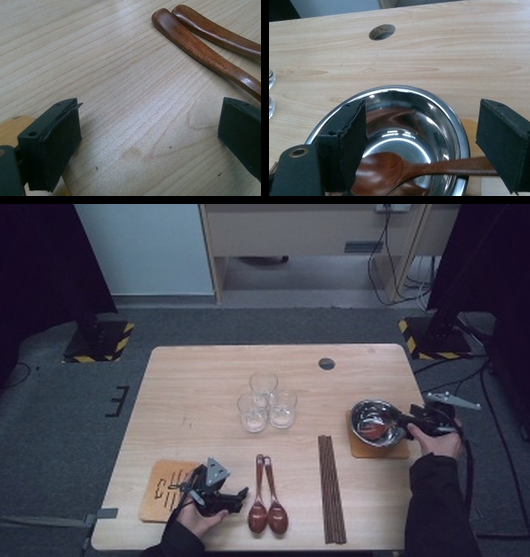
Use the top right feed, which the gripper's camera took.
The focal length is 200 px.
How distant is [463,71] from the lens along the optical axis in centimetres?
24.6

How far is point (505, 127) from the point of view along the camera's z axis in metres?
0.07

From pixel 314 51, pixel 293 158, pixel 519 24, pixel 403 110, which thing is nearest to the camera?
pixel 293 158

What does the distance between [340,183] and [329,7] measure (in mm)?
1794

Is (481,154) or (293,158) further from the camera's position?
(481,154)

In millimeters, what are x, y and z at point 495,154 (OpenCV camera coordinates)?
(41, 24, 81)

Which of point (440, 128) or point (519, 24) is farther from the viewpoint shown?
point (519, 24)

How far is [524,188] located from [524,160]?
1.1 centimetres

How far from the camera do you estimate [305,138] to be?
0.24 m

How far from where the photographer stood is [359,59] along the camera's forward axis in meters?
0.32

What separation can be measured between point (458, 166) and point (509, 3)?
0.31m

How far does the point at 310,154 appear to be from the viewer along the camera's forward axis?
0.07 metres

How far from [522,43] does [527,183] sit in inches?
9.45

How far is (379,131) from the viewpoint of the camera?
0.20m

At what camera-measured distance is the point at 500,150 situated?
3.08 inches

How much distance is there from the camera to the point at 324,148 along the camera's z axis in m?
0.07

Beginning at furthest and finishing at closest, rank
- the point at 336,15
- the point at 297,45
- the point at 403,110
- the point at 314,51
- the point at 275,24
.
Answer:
the point at 275,24 > the point at 336,15 > the point at 297,45 > the point at 314,51 > the point at 403,110

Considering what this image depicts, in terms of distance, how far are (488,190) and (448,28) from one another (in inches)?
9.59

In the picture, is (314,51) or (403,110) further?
(314,51)

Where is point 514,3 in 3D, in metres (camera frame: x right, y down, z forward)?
(0.187, -0.154, 0.312)

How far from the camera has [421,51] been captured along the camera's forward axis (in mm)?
292

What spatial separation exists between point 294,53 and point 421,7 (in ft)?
0.85

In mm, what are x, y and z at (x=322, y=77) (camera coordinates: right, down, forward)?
(-120, -33, 313)
